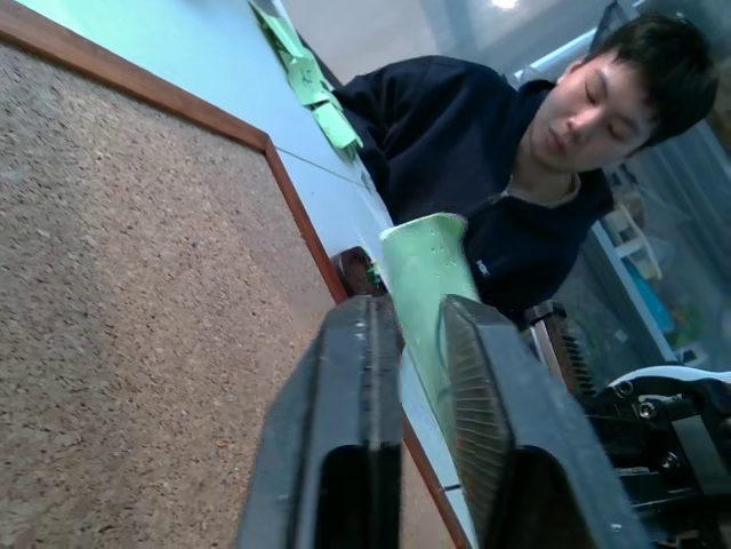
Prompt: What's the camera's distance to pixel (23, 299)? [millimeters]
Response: The z-distance from the camera to pixel (23, 299) is 105 millimeters.

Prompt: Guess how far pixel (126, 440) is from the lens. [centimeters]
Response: The camera is separated from pixel (126, 440) by 11.2 centimeters.

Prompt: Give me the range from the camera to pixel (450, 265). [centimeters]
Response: Measured from the camera, pixel (450, 265) is 13.1 centimeters away.

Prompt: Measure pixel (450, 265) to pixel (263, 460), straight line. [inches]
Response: A straight line from pixel (450, 265) to pixel (263, 460) would be 3.3 inches long.

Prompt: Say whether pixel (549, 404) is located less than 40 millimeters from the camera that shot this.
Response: No

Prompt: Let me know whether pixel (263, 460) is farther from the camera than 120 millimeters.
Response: No

